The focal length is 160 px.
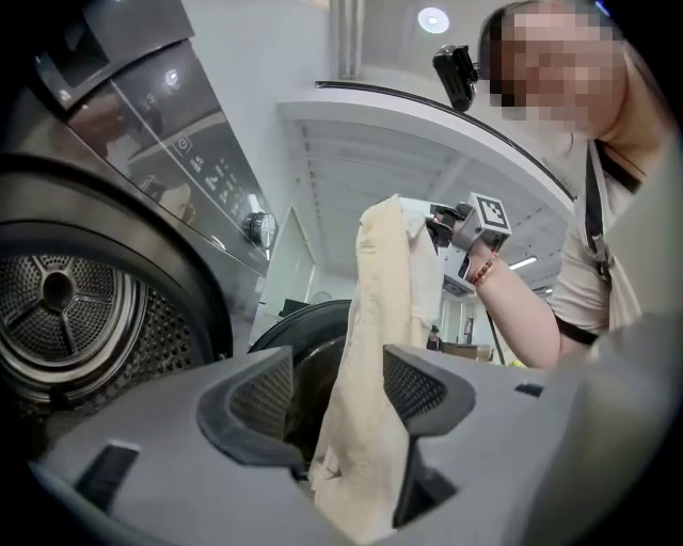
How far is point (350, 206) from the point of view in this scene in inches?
112.06

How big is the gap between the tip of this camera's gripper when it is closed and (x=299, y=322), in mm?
187

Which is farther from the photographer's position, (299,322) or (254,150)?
(254,150)

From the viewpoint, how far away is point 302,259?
160.49 inches

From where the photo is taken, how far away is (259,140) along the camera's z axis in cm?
110.5

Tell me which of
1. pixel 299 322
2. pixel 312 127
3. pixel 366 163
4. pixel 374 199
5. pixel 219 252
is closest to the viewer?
pixel 219 252

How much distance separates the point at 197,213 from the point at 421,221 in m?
0.264

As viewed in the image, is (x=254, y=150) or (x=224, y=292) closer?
(x=224, y=292)

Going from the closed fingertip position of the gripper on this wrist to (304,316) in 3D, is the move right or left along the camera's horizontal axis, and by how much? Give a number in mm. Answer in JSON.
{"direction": "left", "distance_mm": 70}

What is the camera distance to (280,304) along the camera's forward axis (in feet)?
10.262

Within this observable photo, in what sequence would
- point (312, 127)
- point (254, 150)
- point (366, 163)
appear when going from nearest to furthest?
1. point (254, 150)
2. point (312, 127)
3. point (366, 163)

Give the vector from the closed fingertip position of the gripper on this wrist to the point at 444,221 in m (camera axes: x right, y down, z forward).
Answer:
(0.142, -0.122, 0.091)

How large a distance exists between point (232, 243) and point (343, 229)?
11.841ft

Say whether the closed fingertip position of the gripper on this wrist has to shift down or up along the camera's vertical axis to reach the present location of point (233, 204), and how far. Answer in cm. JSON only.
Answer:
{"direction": "up", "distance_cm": 14.9}

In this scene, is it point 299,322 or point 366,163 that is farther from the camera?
point 366,163

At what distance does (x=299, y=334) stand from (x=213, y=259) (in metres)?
0.177

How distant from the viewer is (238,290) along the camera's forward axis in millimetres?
259

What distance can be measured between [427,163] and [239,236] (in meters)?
2.293

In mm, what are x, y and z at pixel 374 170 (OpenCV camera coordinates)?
(483, -1368, 1985)

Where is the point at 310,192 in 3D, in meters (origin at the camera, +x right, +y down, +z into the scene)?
(-0.492, -1.326, 2.592)

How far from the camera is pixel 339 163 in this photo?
6.545 ft

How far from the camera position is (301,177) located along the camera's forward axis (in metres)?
2.154

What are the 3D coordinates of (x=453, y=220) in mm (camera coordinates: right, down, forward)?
(164, -71, 198)

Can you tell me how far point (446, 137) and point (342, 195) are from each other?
180.6 centimetres

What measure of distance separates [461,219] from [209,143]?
33.7cm

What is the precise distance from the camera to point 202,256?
0.537 ft

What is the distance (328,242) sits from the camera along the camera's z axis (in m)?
4.551
